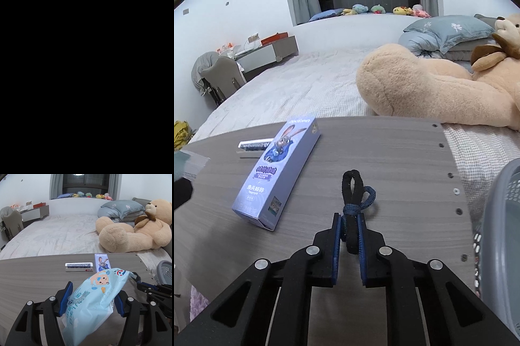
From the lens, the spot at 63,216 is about 52.5 inches away.
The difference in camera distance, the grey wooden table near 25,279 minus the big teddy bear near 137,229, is -18.6 inches.
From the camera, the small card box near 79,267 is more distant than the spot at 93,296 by 6.9 inches.
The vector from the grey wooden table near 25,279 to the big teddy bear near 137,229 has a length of 38.0 inches.
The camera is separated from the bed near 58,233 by 27.8 inches.
